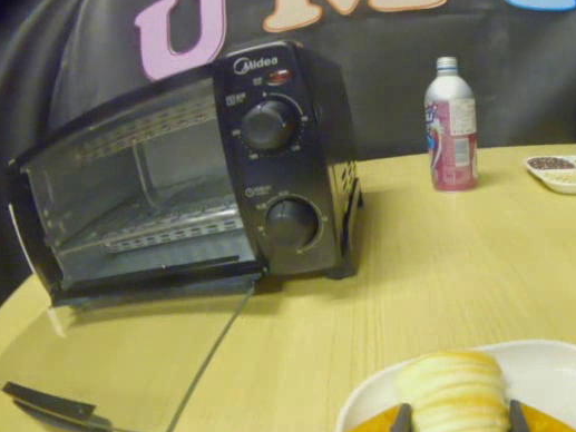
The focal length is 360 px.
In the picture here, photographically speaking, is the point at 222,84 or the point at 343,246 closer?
the point at 222,84

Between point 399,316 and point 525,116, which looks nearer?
point 399,316

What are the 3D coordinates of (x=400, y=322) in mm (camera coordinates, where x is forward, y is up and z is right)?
(227, -82, 73)

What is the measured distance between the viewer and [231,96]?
0.242 metres

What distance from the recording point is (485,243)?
297 mm

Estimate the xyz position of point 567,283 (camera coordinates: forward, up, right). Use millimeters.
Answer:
(204, -54, 200)

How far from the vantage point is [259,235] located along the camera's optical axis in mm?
283

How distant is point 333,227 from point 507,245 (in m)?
0.163

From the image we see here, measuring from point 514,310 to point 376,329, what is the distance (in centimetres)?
9.6

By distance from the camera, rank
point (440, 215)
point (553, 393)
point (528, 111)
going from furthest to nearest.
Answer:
point (528, 111)
point (440, 215)
point (553, 393)

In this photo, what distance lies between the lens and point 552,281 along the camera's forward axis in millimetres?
213

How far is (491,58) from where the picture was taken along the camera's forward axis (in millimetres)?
585

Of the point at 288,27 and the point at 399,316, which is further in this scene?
the point at 288,27

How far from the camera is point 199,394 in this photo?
0.214 m

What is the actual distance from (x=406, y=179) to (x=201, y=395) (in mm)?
453

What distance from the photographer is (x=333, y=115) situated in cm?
30.4

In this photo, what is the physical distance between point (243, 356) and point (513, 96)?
70.7 centimetres

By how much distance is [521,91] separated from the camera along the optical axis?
59.2 centimetres

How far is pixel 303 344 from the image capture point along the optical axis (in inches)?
9.23

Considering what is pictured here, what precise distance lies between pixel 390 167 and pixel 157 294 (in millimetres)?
454

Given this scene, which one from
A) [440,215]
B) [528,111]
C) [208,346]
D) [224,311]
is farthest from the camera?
[528,111]

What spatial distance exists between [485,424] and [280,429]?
0.390 ft

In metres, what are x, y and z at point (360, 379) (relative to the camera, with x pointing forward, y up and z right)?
(0.189, -0.106, 0.035)
